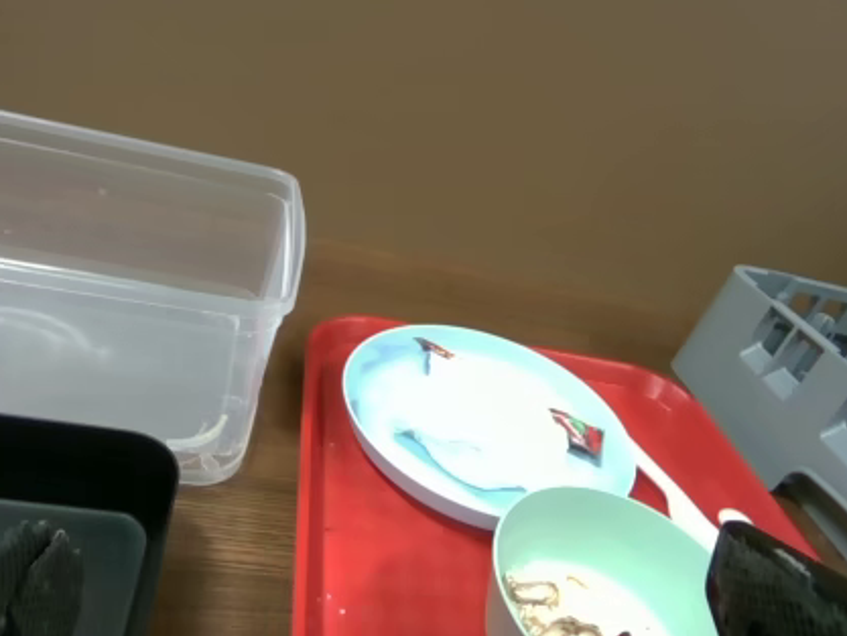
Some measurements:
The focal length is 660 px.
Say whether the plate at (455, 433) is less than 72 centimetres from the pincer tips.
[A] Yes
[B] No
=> A
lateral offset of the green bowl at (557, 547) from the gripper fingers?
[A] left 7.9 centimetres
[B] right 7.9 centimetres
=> B
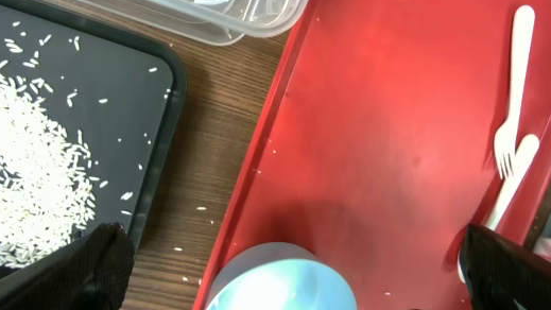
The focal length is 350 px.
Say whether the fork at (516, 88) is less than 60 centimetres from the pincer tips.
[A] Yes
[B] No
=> A
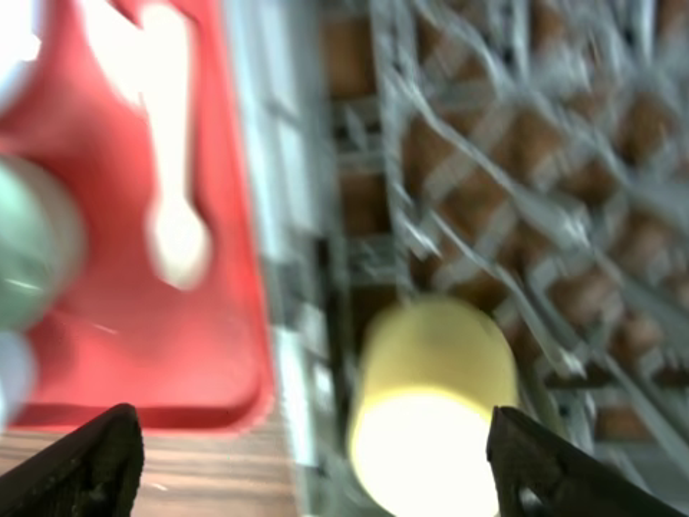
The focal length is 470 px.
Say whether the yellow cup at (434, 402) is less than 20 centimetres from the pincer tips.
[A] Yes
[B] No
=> A
